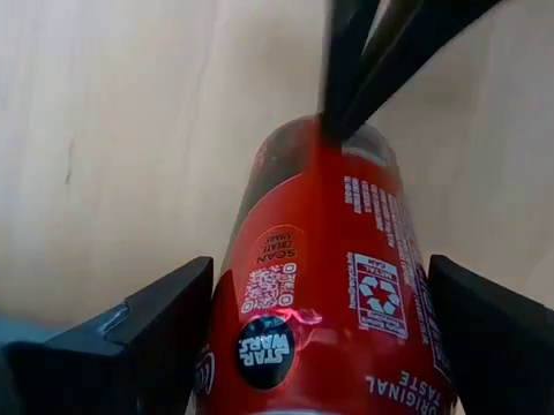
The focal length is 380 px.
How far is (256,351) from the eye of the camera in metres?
0.075

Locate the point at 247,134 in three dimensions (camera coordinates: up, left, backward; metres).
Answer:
(0.039, 0.016, -0.200)

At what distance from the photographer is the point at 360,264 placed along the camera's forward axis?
0.086 metres

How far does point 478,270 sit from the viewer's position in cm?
20.0

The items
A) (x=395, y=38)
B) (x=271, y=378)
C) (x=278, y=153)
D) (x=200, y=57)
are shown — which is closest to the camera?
(x=271, y=378)

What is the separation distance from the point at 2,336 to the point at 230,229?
0.439 ft

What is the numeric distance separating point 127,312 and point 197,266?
2.7 centimetres

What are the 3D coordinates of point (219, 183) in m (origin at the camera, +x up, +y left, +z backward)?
(0.013, 0.031, -0.203)

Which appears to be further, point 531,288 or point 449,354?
point 531,288

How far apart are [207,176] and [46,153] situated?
0.092m

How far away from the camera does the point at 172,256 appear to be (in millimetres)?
207

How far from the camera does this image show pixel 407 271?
9.2 cm

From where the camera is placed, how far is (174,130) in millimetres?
201

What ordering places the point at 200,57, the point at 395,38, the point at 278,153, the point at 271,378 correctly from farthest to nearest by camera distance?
the point at 200,57
the point at 278,153
the point at 395,38
the point at 271,378

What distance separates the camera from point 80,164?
8.08 inches

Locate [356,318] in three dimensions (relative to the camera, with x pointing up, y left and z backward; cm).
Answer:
(-2.2, -1.6, -7.5)

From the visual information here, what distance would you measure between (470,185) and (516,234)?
0.036 m

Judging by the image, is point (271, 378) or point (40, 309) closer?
point (271, 378)

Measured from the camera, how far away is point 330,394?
68 mm

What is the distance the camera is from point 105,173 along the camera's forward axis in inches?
8.07

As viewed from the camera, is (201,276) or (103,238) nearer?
(201,276)

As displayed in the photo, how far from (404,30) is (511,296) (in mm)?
69

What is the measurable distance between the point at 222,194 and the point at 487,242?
0.144 m
